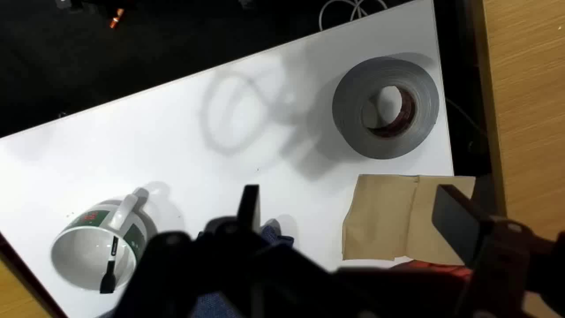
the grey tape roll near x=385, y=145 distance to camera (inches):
19.6
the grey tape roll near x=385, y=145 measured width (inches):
5.9
